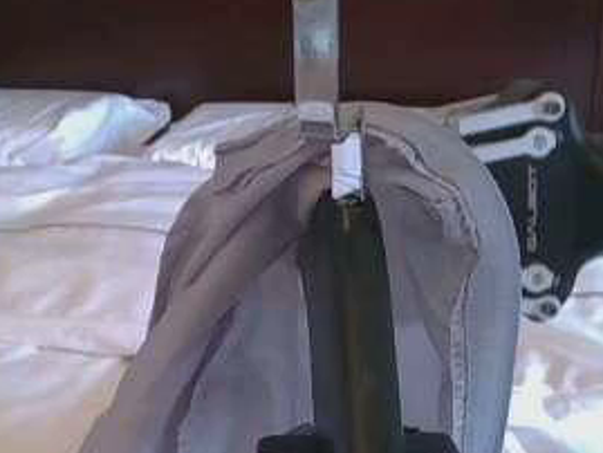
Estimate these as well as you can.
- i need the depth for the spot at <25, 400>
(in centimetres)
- 76.9 cm.
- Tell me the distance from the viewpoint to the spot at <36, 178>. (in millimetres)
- 1197 mm.
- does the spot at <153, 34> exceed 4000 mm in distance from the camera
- No.
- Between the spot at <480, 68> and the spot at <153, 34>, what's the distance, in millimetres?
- 688 mm.
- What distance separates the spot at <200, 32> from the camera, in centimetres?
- 186.0 cm.
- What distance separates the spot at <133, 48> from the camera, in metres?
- 1.906 m.
